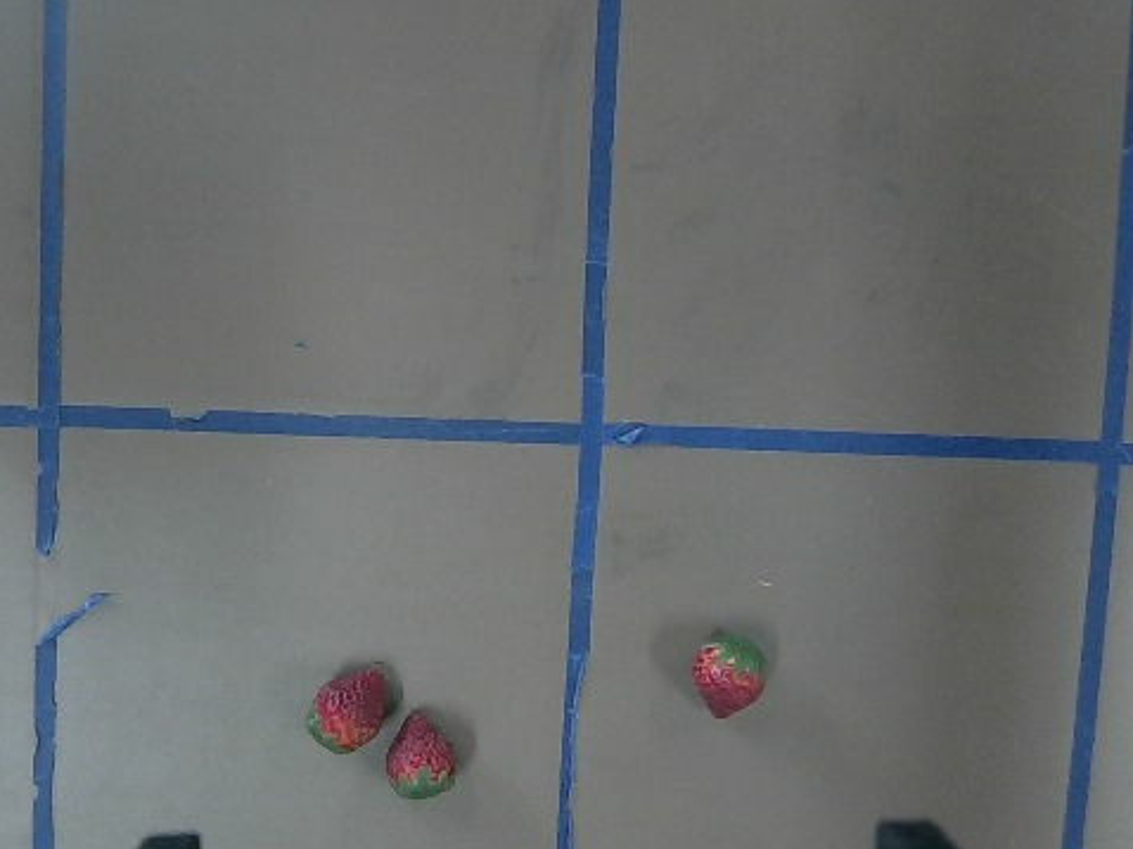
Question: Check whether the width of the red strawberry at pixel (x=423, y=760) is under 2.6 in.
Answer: yes

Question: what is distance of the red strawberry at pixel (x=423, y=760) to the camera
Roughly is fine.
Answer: Roughly 48 cm from the viewpoint.

